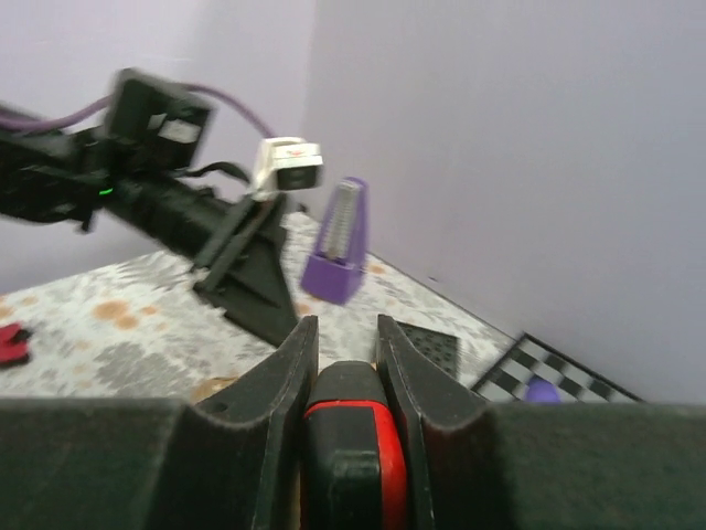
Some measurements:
lens-to-pixel <65, 175> distance: 11.5 in
distance camera to pixel <279, 71>: 33.8 in
foreground pick, pixel <394, 104> vs pixel <209, 279>: pixel <209, 279>
depth order pixel <64, 49> vs pixel <522, 253> - farther: pixel <522, 253>
depth to pixel <498, 211>: 28.6 in
